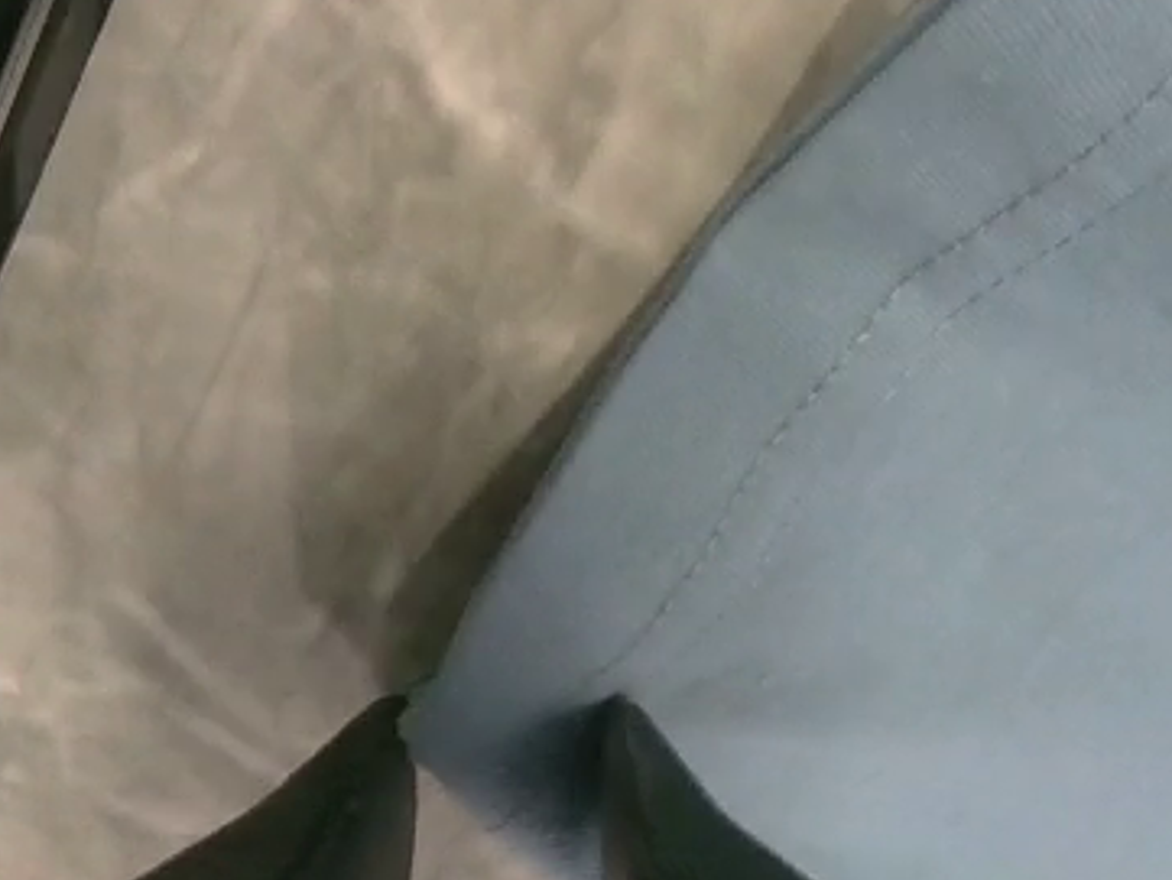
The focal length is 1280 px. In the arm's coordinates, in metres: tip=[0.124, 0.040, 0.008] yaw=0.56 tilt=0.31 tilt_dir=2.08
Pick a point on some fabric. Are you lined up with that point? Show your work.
Fabric: pixel (1053, 517)
Where the gripper would land: (501, 726)
Error right in the image ≈ 0.058 m
Error up in the image ≈ 0.027 m
Image right, in the arm's axes = (cos(yaw), sin(yaw)) = (cos(0.56), sin(0.56)) = (0.847, 0.531)
Image up, in the arm's axes = (-sin(yaw), cos(yaw)) = (-0.531, 0.847)
Move = error right * image right + error up * image up = 0.058 * (0.847, 0.531) + 0.027 * (-0.531, 0.847) = (0.035, 0.054) m
New position = tip + move = (0.124, 0.040) + (0.035, 0.054) = (0.159, 0.094) m
Distance to move = sqrt(0.035^2 + 0.054^2) = 0.064 m
Lined up (within 0.02 m)? 0.064 >= 0.02, so no
